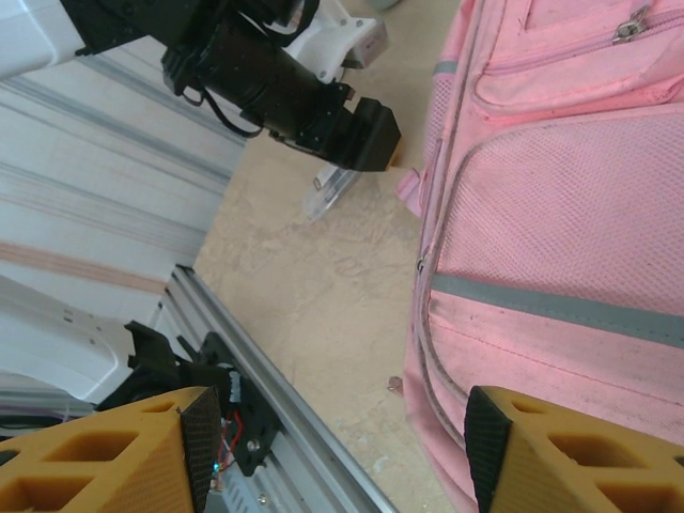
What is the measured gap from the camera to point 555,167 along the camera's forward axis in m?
0.19

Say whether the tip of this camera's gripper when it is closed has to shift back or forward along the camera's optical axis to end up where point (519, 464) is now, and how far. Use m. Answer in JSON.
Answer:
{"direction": "back", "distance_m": 0.026}

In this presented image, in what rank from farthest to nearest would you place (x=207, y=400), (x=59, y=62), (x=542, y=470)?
(x=59, y=62)
(x=207, y=400)
(x=542, y=470)

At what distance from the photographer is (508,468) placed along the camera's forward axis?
0.235ft

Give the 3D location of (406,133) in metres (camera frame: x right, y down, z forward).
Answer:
(0.066, -0.118, 0.412)

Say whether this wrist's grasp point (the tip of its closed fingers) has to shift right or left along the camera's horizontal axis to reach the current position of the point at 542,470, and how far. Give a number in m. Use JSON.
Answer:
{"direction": "right", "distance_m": 0.029}

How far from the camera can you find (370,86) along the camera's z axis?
477mm

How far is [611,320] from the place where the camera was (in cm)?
16.1

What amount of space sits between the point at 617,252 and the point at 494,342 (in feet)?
0.20

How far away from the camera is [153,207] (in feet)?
2.26

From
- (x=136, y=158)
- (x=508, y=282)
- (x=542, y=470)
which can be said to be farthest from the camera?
(x=136, y=158)

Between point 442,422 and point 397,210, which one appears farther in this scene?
point 397,210

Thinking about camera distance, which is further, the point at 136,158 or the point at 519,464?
the point at 136,158

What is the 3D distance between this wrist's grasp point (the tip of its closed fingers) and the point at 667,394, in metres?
0.12

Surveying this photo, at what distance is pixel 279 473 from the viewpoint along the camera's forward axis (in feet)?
1.34

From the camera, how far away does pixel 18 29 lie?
8.92 inches

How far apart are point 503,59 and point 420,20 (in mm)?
238

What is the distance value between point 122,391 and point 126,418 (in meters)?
0.36

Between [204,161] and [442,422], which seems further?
[204,161]

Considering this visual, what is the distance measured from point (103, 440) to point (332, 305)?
1.151 feet

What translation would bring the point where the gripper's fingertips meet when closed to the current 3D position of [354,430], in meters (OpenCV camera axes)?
(0.012, 0.117, 0.264)

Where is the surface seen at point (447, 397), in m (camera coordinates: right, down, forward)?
(0.055, 0.073, 0.213)

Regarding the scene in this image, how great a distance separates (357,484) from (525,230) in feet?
0.84

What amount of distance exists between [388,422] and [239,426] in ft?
0.64

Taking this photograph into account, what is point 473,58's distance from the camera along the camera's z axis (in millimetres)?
266

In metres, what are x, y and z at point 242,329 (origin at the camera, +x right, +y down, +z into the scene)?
(-0.123, 0.095, 0.531)

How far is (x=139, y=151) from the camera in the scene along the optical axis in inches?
25.44
